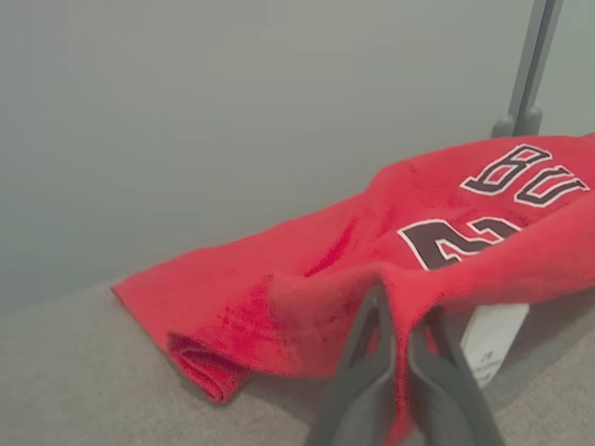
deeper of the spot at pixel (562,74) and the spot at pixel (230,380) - the spot at pixel (562,74)
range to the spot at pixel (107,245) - 52 centimetres
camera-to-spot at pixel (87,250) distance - 51 centimetres
